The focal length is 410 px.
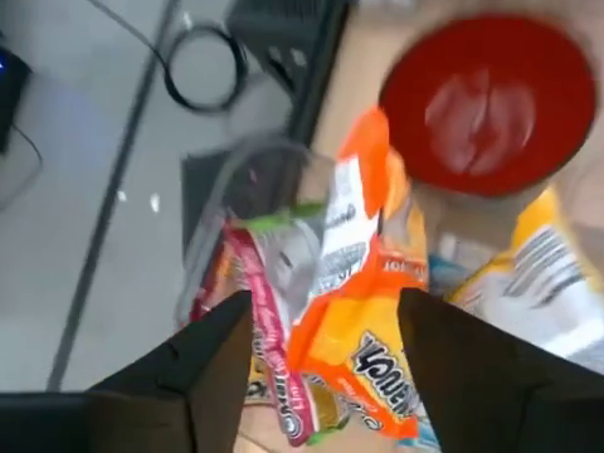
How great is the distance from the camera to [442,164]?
25.0 centimetres

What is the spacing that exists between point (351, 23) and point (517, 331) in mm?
276

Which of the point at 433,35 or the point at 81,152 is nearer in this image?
the point at 433,35

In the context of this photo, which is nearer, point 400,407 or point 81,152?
point 400,407

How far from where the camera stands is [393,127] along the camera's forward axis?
250 millimetres

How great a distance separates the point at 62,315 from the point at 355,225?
60.48 inches

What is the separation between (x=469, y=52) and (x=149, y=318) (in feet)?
3.86

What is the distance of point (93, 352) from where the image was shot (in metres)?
1.28

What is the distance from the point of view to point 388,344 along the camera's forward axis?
6.07 inches

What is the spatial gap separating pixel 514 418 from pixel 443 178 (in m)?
0.19

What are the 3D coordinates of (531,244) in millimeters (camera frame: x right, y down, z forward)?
(97, 8, 176)

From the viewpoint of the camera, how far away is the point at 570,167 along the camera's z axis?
26.6 cm

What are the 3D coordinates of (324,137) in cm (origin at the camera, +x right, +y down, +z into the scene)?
(1.8, -7.2, 33.5)

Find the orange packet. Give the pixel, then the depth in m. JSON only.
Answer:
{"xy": [373, 296], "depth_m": 0.151}

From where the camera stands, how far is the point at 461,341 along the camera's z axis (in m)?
0.08

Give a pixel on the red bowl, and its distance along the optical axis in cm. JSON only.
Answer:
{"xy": [490, 101], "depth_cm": 25.8}

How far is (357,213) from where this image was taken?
16.7 cm

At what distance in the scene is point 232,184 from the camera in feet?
0.79

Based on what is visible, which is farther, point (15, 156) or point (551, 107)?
point (15, 156)
